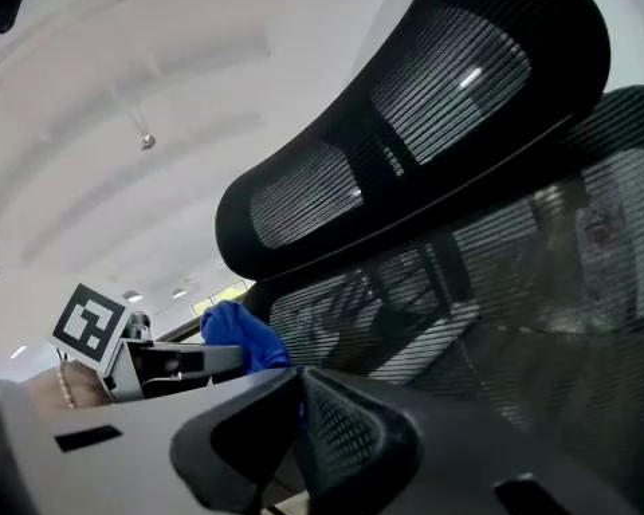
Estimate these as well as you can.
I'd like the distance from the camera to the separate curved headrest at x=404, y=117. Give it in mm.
133
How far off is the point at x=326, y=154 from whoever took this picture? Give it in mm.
186
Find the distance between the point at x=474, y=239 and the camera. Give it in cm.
12.5
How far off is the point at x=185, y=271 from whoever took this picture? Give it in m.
5.934
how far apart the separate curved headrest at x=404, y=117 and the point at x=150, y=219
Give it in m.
4.944
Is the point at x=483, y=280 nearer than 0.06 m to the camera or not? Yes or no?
no
